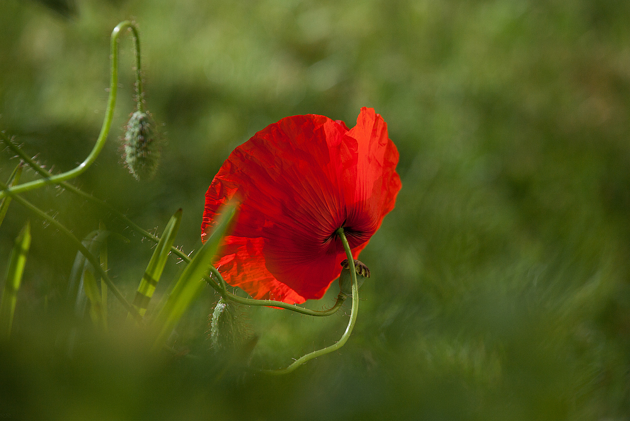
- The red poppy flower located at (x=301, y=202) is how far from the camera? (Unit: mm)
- Somewhere near 180 mm.
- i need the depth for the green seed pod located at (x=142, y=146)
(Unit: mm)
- Around 183 mm.
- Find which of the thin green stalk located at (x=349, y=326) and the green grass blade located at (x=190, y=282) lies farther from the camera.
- The thin green stalk.
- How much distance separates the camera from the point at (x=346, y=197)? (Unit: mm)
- It's 186 mm away.
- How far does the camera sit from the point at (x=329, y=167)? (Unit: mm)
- About 180 mm from the camera.
